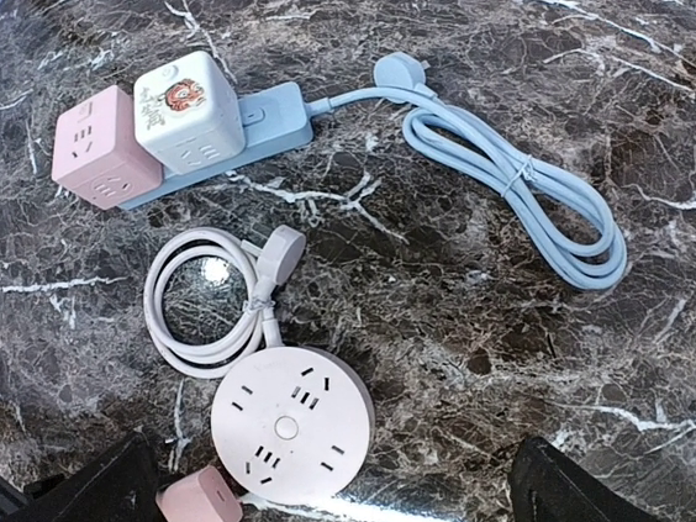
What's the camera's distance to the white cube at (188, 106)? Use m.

The depth is 0.225m.

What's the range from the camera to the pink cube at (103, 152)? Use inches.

About 9.0in from the camera.

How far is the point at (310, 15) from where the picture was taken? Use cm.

Somewhere near 33.1cm.

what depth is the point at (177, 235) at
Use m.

It's 0.306m away.

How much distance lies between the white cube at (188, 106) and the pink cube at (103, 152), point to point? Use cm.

It comes to 6.5cm.

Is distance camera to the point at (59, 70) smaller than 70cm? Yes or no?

Yes.

